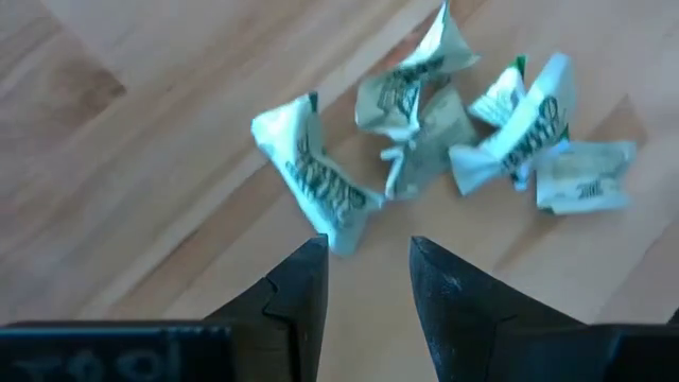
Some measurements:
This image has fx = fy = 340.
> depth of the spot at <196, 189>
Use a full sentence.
From the look of it, the spot at <196, 189> is 10.9 centimeters from the camera.
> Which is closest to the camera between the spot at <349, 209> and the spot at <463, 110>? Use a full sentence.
Measured from the camera, the closer of the spot at <349, 209> and the spot at <463, 110> is the spot at <349, 209>.
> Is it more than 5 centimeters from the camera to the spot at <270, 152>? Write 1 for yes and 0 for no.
1
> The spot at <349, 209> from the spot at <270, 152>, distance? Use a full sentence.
The direct distance between the spot at <349, 209> and the spot at <270, 152> works out to 3.1 centimeters.
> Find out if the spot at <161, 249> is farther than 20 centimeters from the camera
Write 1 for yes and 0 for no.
0
